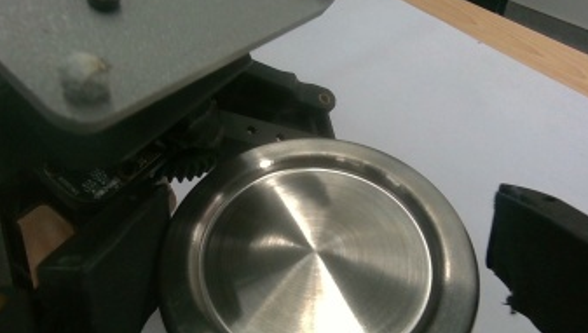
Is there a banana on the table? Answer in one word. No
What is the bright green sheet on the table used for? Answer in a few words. The sheet is white, not green.
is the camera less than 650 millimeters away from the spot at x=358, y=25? Yes
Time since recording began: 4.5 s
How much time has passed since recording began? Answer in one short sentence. 4.5 s have passed since recording began.
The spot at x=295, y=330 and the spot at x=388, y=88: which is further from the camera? The spot at x=388, y=88
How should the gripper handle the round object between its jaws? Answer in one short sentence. Close the jaws evenly on opposite sides of its rim so it doesn't slip.
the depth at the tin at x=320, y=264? Approximately 77 millimeters
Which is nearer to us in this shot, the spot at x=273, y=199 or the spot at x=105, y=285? The spot at x=105, y=285
